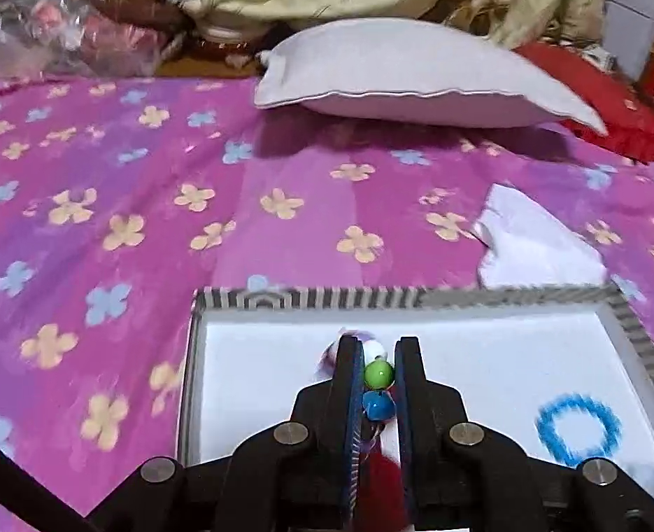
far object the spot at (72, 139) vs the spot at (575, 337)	The spot at (72, 139).
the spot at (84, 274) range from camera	302 mm.
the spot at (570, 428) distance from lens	250 mm.
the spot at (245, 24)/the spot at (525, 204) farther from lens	The spot at (245, 24).
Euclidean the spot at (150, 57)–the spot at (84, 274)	489 mm.
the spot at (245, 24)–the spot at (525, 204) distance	562 mm.
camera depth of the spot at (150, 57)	623 mm.
